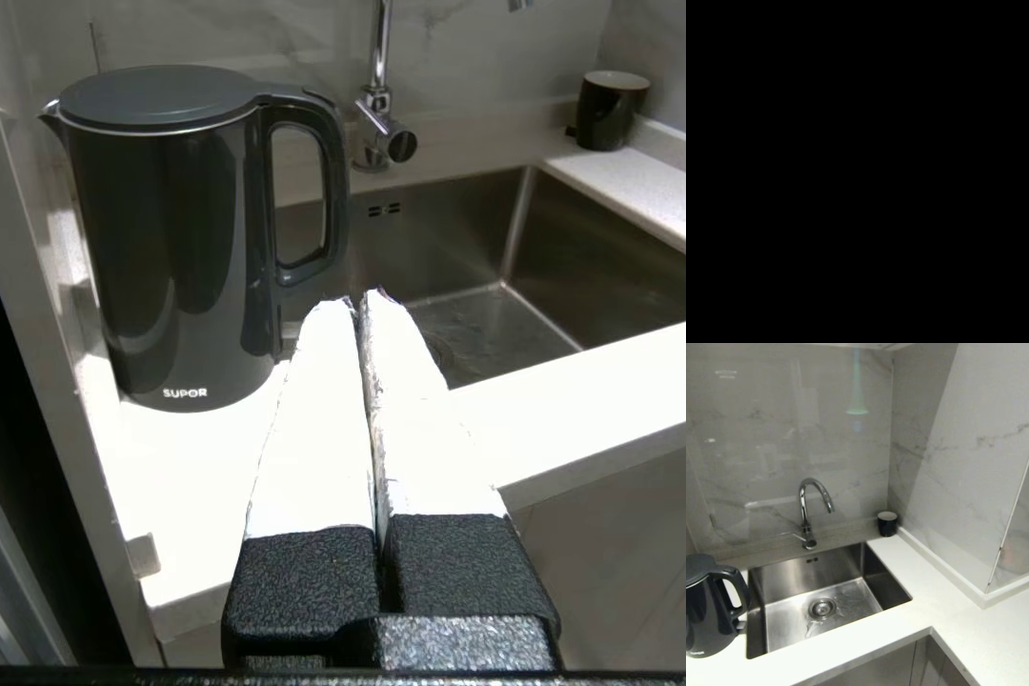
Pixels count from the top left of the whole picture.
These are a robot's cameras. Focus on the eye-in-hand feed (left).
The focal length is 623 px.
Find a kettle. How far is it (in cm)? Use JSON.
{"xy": [174, 240], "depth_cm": 36.8}
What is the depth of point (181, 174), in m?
0.344
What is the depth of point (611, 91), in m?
0.847
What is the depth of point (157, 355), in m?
0.421
